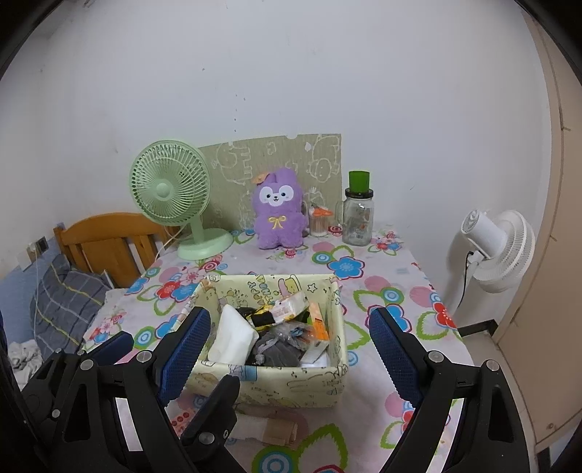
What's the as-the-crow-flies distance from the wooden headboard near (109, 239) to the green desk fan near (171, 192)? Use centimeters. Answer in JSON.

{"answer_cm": 61.3}

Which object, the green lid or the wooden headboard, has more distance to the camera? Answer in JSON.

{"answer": "wooden headboard"}

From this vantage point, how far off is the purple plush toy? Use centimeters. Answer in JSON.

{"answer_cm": 56.1}

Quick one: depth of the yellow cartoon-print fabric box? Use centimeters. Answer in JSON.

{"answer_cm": 18.4}

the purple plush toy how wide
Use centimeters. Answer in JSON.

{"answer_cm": 13.0}

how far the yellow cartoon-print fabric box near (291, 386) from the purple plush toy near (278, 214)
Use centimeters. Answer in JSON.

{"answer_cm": 43.6}

